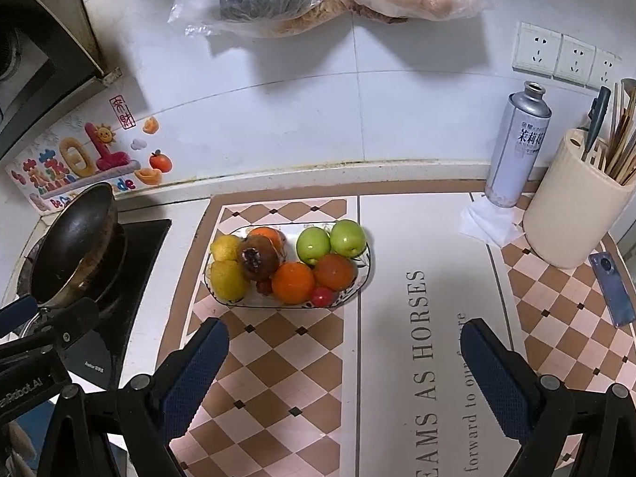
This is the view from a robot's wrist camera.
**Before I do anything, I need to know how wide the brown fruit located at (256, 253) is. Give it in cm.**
5.3 centimeters.

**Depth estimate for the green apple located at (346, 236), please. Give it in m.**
0.420 meters.

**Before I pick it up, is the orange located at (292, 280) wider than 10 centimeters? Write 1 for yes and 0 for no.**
0

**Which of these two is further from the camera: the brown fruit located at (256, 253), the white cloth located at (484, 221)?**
The white cloth.

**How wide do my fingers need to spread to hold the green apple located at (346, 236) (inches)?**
2.2 inches.

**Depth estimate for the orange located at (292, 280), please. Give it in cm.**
39.6 centimeters.

